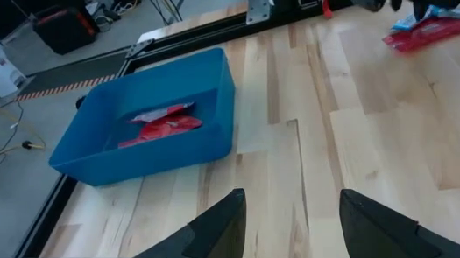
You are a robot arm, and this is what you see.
Input: If you push the red packet @ (435, 29) sideways from its right side, as seen from the camera, does it move away from the gripper or toward the gripper?
Output: toward the gripper
Input: A puck slides from the red packet @ (435, 29) horizontally toward the left border of the image. Will it go over the image's central vertical line?
Output: yes
